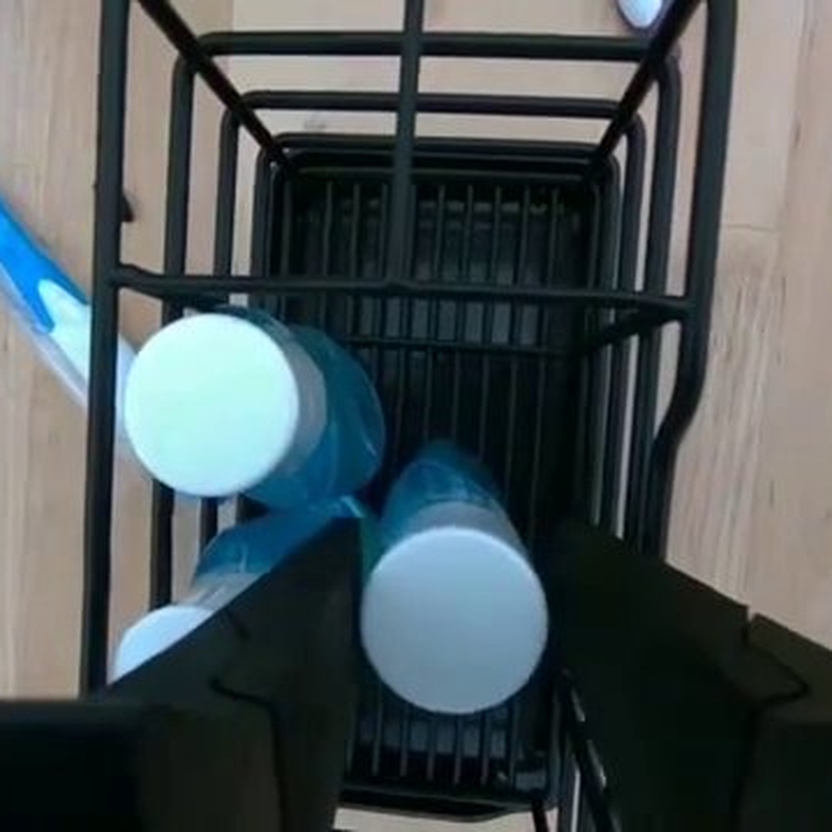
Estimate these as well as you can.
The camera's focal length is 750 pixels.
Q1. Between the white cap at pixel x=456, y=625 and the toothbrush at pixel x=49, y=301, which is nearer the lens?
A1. The white cap, I think.

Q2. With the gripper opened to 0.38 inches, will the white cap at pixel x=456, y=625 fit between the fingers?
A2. No

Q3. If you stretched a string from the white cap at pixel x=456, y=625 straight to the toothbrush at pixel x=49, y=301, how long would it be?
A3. Around 5.7 inches.

